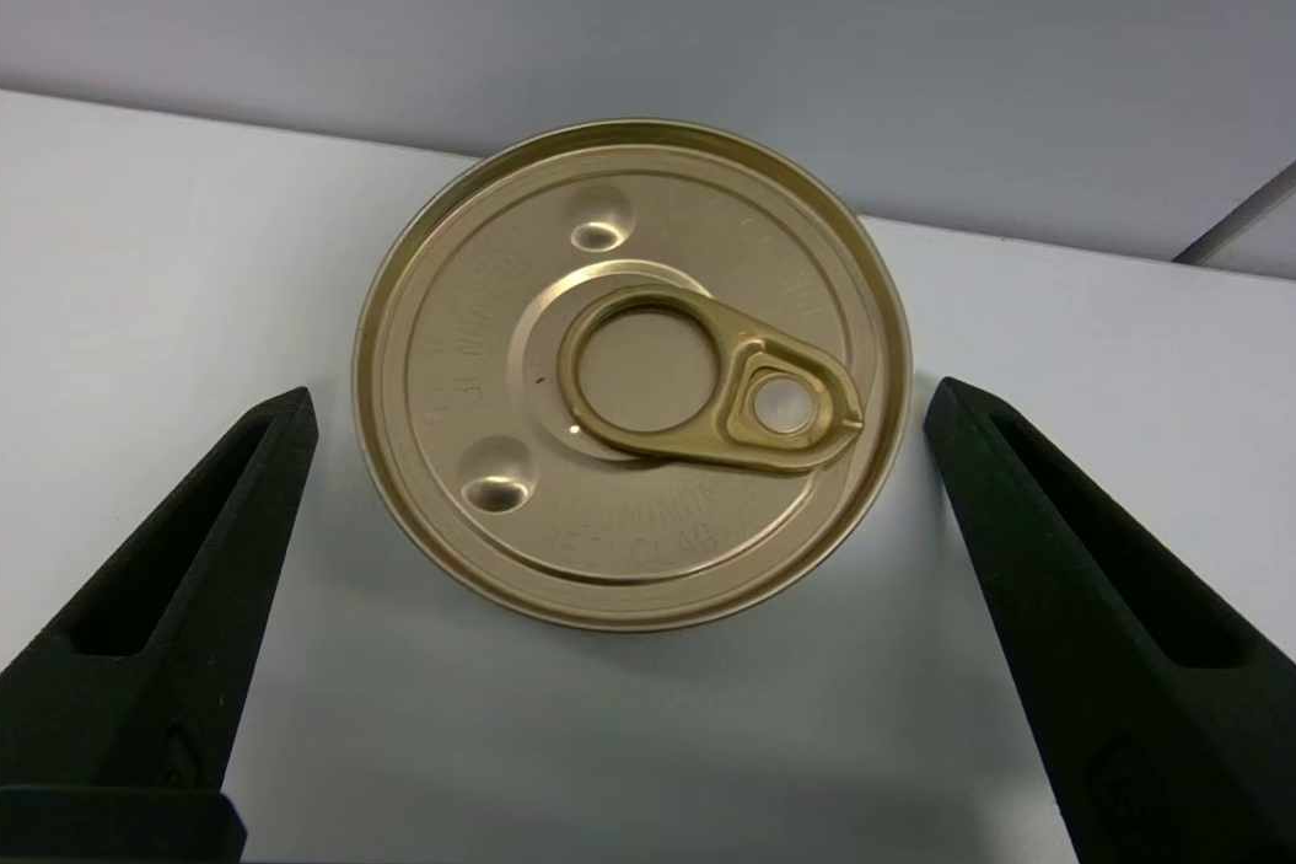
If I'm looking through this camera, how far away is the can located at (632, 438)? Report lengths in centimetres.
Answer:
10.2 centimetres
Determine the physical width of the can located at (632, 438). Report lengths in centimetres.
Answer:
7.6 centimetres
